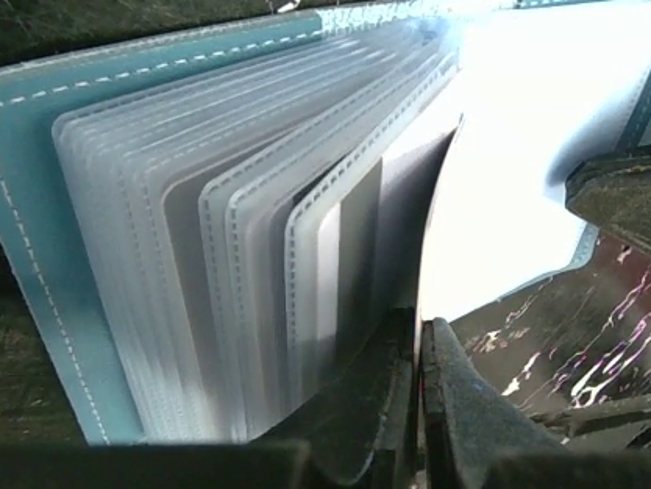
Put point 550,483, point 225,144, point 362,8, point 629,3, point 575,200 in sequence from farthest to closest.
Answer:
1. point 575,200
2. point 629,3
3. point 362,8
4. point 225,144
5. point 550,483

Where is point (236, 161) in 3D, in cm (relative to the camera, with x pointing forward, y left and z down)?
(10.3, 1.3, -1.2)

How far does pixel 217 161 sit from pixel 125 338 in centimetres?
5.0

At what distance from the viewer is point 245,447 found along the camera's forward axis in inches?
1.36

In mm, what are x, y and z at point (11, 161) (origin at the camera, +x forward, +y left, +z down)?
(108, 46, -12)

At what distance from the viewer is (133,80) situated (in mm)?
110

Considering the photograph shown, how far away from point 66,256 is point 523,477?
10.8cm

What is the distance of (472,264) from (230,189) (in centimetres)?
10.5

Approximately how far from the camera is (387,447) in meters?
0.08

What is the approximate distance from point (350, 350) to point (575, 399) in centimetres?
24.8

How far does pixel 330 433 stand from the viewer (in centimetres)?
8.2

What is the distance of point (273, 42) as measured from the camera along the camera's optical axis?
117mm

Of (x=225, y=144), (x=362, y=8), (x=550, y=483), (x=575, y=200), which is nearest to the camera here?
(x=550, y=483)

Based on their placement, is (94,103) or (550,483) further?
(94,103)

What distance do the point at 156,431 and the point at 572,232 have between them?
0.436ft

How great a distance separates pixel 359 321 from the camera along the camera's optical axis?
0.425ft

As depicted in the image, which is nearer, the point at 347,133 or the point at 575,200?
the point at 347,133

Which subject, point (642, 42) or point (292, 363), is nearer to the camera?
point (292, 363)

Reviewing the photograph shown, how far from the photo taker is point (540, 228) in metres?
0.20

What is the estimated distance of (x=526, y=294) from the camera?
0.23 m

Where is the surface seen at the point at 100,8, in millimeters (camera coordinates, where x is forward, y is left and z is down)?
(105, 33, -35)

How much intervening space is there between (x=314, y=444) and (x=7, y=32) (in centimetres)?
7.2

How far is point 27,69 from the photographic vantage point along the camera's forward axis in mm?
101
